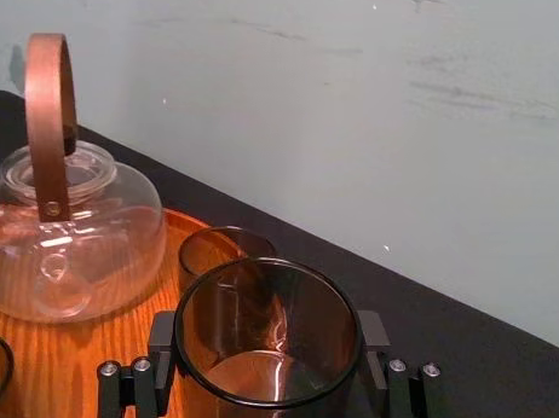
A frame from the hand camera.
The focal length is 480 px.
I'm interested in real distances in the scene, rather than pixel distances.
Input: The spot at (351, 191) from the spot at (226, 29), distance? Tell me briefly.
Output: Somewhere around 19.8 centimeters.
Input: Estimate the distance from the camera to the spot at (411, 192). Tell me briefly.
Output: Estimated at 39.9 centimeters.
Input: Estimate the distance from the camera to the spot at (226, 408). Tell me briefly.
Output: The spot at (226, 408) sits about 15.6 centimeters away.
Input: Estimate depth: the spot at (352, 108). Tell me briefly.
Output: That's 40.4 centimeters.
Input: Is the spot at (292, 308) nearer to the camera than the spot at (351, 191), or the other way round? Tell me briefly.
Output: Pretty sure it's the spot at (292, 308).
